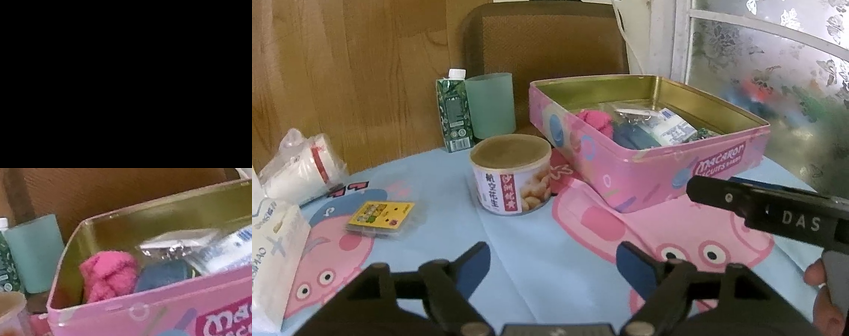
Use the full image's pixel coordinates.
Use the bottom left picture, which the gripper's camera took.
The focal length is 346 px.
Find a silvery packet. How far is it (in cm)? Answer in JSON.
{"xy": [171, 249], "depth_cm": 31.2}
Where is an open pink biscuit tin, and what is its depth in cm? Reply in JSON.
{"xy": [234, 329], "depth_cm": 21.2}
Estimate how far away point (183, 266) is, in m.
0.317
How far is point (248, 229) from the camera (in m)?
0.338
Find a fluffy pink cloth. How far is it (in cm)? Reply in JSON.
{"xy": [108, 274], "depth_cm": 32.3}
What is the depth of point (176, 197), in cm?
47.3
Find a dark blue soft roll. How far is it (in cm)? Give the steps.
Pixel: (162, 274)
Opposite edges: (137, 280), (191, 265)
Apparent span = √((191 − 137)² + (280 − 265)²) = 56 px
Real span ≈ 5.3 cm
Depth = focal length × real span / apparent span = 346 × 5.3 / 56 = 32.7 cm
